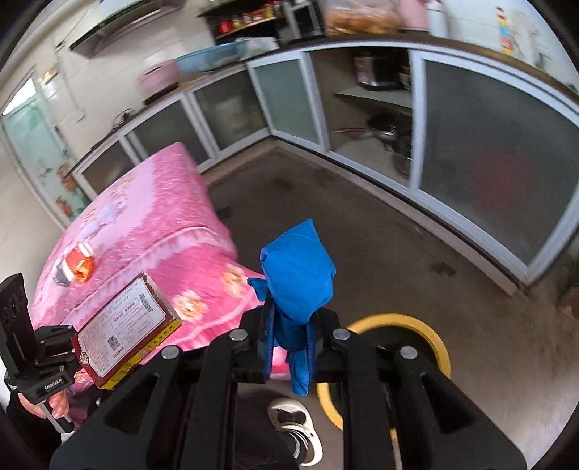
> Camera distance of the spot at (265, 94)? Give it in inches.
49.2
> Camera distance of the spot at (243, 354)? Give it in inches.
2.7
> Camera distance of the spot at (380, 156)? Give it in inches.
39.2
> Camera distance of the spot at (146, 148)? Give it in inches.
45.1
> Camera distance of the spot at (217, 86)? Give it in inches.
46.3
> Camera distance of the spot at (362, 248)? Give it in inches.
34.2
